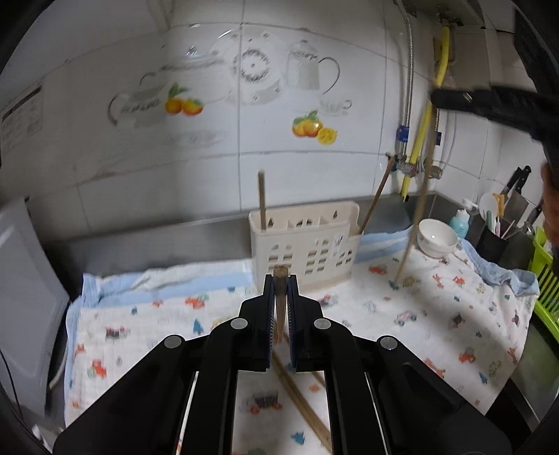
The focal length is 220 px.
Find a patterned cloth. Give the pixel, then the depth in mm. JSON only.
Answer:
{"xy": [436, 308], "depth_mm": 329}

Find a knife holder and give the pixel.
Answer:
(492, 245)

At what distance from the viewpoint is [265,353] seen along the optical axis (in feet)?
0.232

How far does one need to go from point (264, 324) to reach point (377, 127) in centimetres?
49.7

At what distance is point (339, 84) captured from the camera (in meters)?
0.354

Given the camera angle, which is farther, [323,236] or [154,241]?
[154,241]

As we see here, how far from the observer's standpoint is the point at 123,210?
328 millimetres

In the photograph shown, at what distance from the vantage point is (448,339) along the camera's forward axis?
261 millimetres

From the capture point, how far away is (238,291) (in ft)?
1.244

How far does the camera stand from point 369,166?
1.561 ft

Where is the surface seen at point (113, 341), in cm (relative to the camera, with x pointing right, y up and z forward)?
(-28.4, -19.2, 23.9)

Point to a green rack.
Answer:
(545, 265)

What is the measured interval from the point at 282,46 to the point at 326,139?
8.24 inches

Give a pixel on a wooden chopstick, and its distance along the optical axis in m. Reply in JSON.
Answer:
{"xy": [280, 280], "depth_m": 0.126}

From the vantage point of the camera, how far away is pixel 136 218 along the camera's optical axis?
1.131ft

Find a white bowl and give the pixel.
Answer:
(436, 236)

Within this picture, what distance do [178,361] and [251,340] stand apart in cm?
3.1

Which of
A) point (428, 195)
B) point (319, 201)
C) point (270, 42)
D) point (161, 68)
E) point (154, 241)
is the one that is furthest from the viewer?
point (428, 195)

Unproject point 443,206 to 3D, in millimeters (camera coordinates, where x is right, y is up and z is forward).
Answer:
(542, 67, 570)

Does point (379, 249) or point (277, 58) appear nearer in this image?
point (277, 58)

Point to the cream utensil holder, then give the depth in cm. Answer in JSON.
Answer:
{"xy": [307, 245], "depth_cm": 32.4}

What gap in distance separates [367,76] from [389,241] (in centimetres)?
42.6

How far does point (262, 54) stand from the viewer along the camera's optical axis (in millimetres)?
284
